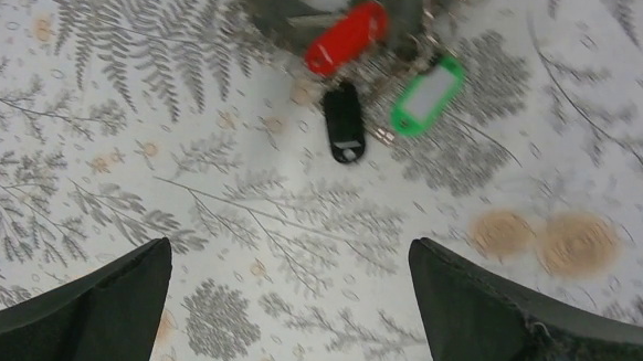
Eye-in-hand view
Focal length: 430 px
Question: If this photo were flipped upside down, would the red key seen at 339,45 appear below the black key seen at 341,106?
Answer: Yes

Question: Once the picture is rotated 180 degrees, which would have the smaller top-origin y pixel value, the black key seen at 341,106 or the red key seen at 339,45?
Answer: The black key

